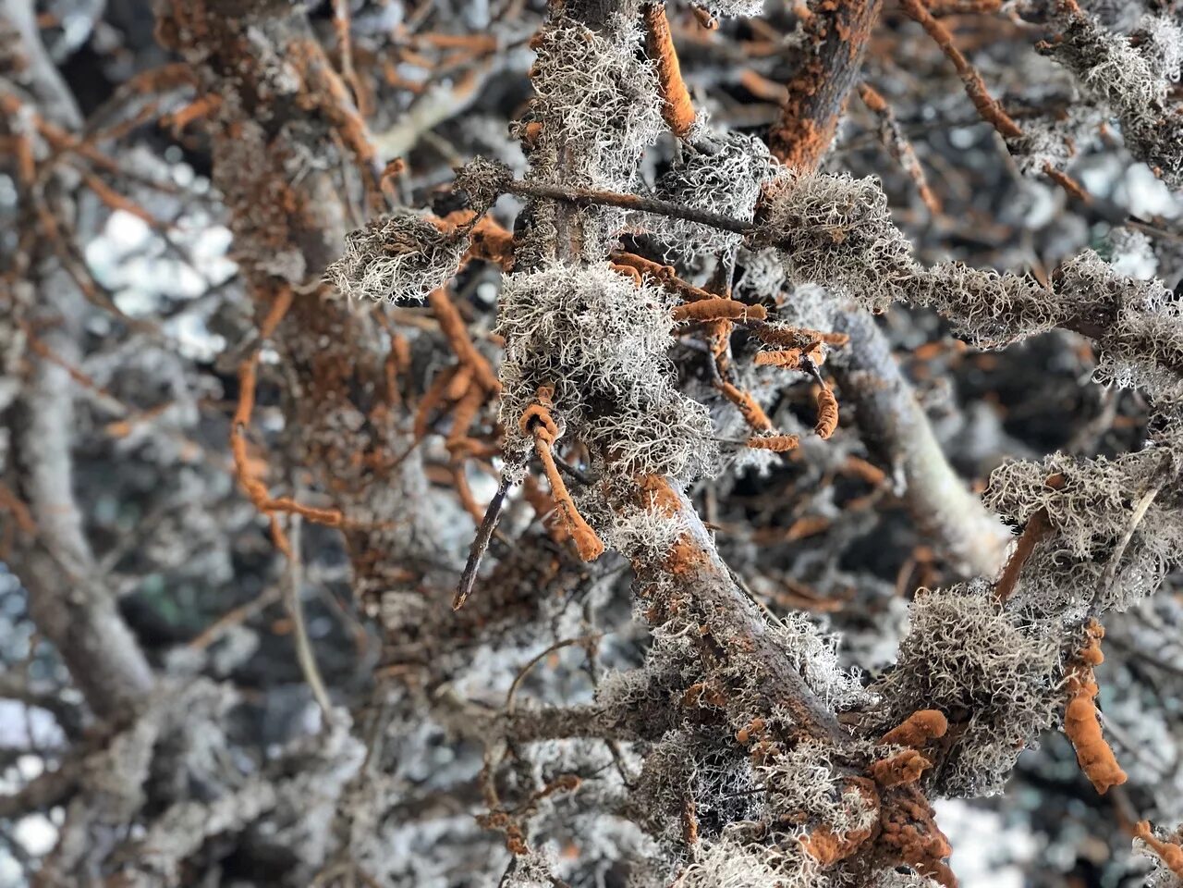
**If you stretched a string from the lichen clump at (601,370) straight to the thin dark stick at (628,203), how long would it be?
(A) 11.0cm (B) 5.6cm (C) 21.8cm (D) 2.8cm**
B

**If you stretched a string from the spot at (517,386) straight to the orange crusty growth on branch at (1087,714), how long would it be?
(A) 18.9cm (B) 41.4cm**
A

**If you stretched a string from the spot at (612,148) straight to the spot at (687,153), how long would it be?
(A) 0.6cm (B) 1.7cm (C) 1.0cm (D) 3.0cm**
D

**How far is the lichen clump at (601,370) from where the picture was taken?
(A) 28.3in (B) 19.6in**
B

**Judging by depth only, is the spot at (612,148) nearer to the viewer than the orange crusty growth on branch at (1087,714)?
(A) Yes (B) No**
B

